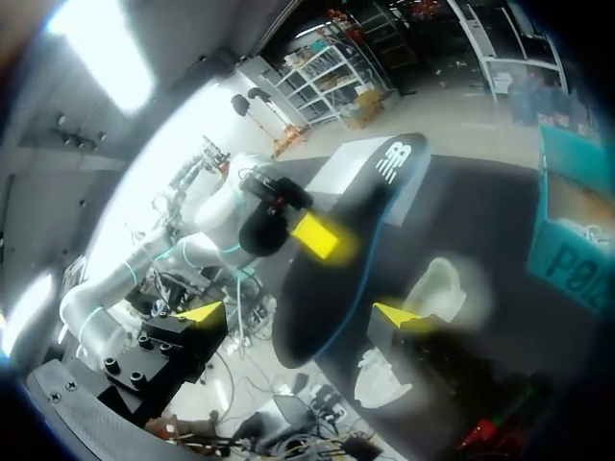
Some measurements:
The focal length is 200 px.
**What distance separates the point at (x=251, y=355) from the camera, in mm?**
1567 millimeters

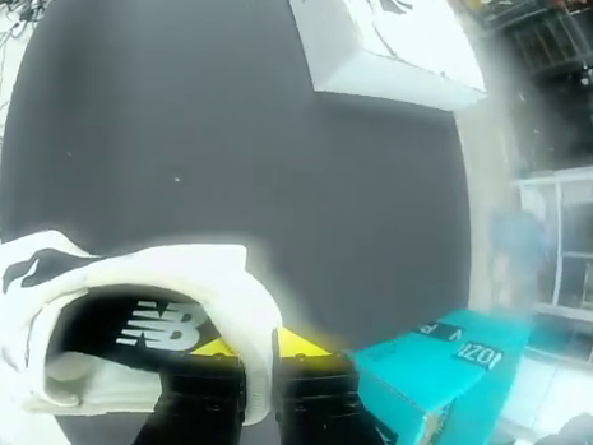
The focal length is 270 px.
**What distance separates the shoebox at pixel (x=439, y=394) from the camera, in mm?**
200 millimeters

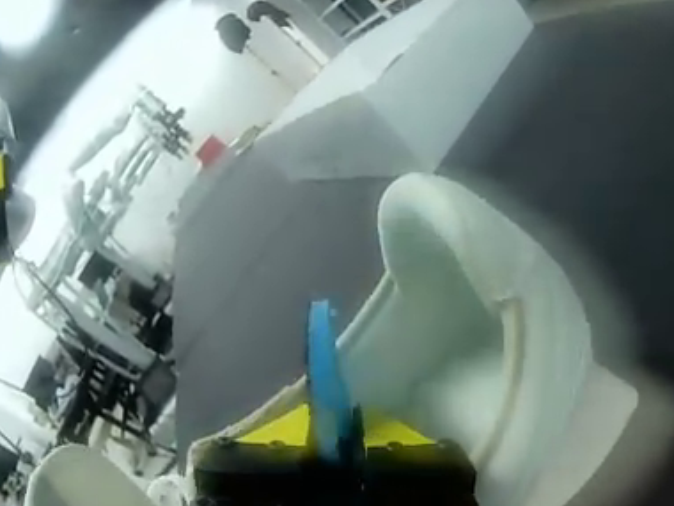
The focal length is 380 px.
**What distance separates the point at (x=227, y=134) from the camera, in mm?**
4389 millimeters

